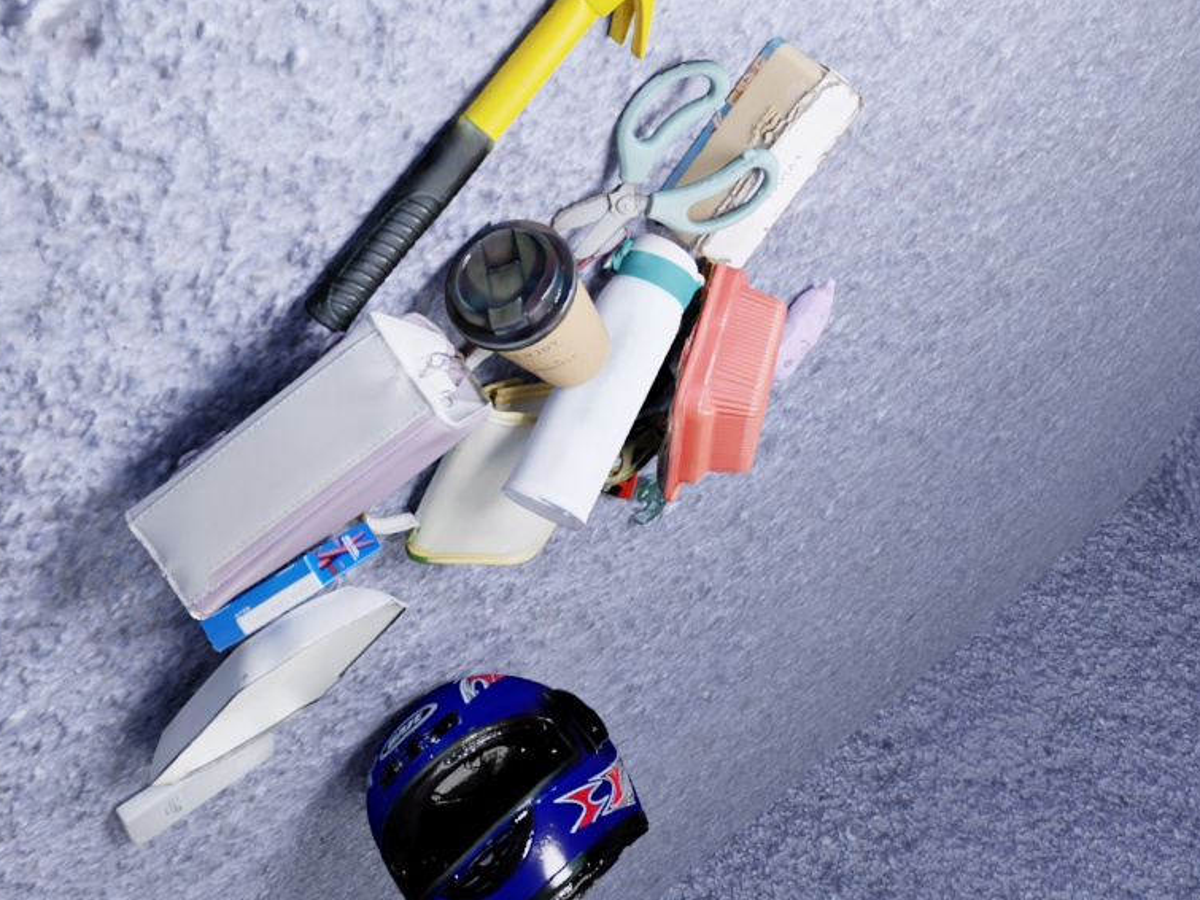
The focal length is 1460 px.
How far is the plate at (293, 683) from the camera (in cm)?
109.2
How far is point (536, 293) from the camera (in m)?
1.058
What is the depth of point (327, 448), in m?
0.858
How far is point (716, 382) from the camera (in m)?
1.182
